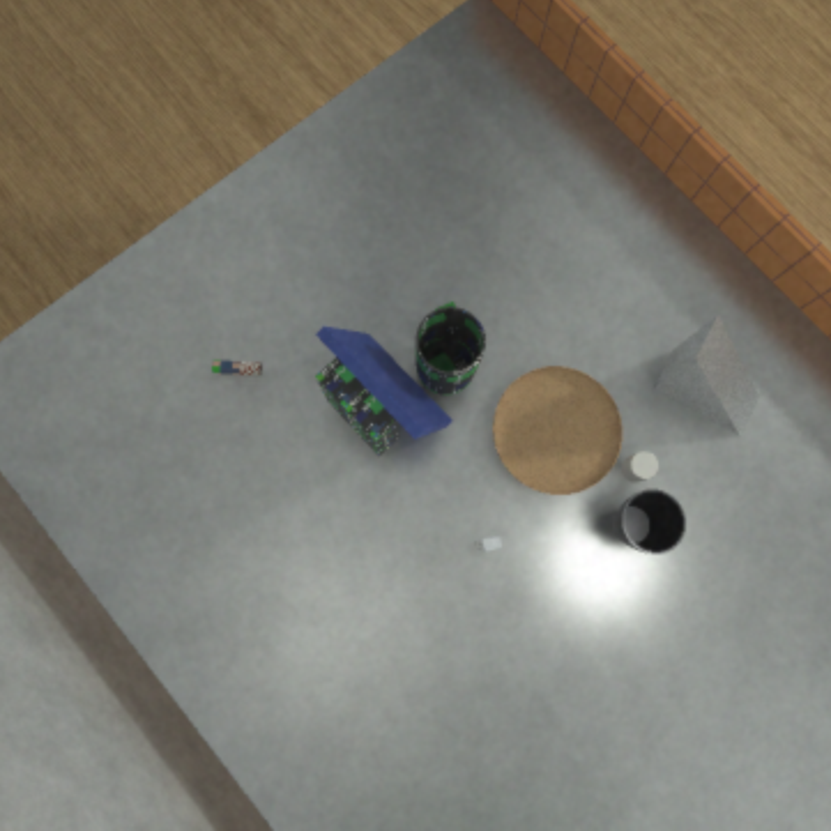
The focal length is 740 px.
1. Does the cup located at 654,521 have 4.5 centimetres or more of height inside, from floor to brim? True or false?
true
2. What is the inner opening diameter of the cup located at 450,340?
8.1 centimetres
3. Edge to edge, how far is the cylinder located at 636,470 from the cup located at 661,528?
2.2 centimetres
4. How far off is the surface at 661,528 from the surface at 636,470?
8.2 centimetres
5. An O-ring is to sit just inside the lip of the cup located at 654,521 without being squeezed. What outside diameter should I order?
7.4 centimetres
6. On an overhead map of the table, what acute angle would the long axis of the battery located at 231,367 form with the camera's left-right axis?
3 deg
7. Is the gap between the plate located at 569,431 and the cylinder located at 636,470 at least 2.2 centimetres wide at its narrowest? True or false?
false
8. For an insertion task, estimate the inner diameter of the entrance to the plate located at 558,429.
17.5 centimetres
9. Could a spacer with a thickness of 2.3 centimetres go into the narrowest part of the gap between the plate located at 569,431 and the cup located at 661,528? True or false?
true
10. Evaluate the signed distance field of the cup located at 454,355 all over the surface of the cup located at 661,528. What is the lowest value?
25.0 centimetres
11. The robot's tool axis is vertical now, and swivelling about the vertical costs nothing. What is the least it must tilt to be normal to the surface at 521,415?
1 deg
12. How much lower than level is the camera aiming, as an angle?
79 deg
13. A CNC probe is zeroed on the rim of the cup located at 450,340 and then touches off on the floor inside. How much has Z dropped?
12.5 centimetres
